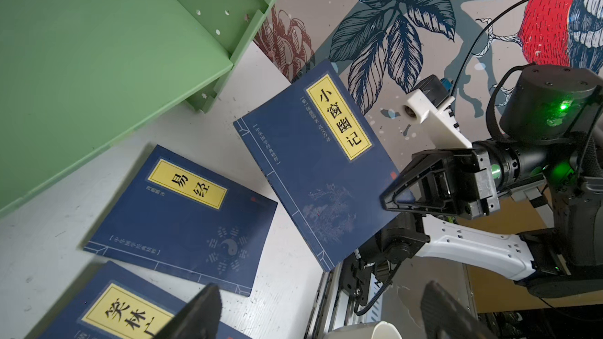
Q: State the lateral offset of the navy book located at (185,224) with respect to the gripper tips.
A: Just about 16.8 cm to the left.
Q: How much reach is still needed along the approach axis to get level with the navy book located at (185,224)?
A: About 16.9 cm, forward only.
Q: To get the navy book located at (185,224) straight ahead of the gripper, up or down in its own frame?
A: Go down.
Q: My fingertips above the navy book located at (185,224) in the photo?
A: No.
